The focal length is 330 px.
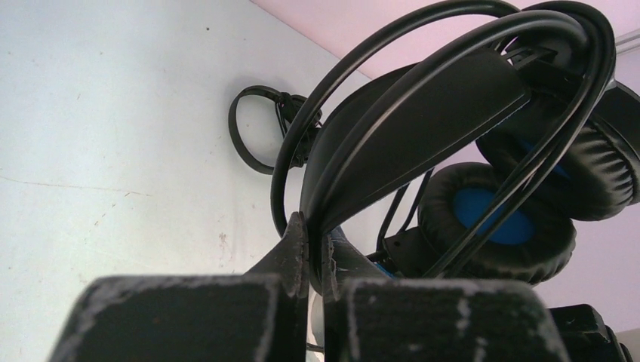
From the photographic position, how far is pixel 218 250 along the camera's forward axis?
464 mm

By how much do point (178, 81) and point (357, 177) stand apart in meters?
0.45

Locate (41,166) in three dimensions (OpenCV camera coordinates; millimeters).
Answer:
(-302, -17, 345)

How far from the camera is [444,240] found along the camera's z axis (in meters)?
0.22

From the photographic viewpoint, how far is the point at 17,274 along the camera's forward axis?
0.32 m

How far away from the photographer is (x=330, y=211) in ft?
0.37

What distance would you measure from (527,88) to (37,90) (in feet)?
1.51

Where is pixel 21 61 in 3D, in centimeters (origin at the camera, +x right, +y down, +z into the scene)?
(-32.8, -13.1, 35.1)

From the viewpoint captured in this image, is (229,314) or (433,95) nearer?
(229,314)

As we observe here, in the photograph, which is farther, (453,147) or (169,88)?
(169,88)

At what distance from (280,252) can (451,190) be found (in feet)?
0.59

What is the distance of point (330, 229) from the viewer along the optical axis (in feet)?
0.38

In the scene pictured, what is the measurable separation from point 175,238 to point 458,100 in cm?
40.4

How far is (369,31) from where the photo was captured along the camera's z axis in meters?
0.67

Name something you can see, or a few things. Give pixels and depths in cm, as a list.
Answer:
- thin black headset [233, 124]: 50.4 cm

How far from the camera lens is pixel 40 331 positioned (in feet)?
1.05

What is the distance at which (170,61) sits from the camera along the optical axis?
46.7cm

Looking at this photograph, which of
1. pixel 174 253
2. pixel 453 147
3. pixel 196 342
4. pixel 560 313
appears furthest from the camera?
pixel 174 253
